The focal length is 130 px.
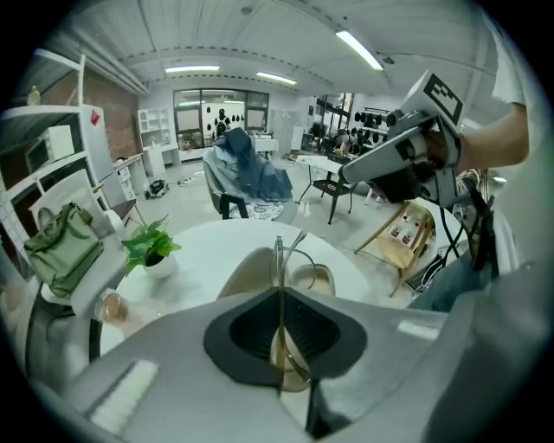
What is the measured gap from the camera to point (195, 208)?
1.513 meters

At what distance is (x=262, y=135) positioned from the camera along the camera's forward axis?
7.682ft

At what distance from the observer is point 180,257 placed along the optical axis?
0.221m

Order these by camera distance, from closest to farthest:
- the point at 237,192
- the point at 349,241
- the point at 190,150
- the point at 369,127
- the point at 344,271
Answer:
1. the point at 344,271
2. the point at 237,192
3. the point at 349,241
4. the point at 369,127
5. the point at 190,150

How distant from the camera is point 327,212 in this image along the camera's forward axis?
1.736m

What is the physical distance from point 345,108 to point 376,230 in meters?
4.953

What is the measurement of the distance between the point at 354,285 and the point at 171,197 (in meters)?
2.388

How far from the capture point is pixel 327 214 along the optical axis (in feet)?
5.593

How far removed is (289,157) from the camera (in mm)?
4226

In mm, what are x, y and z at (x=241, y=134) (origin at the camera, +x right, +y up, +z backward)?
(-202, 478, -615)

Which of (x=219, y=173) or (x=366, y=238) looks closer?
(x=219, y=173)

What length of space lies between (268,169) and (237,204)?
0.417 meters

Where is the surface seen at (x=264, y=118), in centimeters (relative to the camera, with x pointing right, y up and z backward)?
(-48.1, 334.1, -354.5)

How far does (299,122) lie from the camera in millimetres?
3936

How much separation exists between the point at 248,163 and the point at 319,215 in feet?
3.967

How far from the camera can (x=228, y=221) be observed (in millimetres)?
322

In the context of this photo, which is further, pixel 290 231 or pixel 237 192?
pixel 237 192

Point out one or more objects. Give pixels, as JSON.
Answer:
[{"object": "glasses", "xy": [280, 259]}]
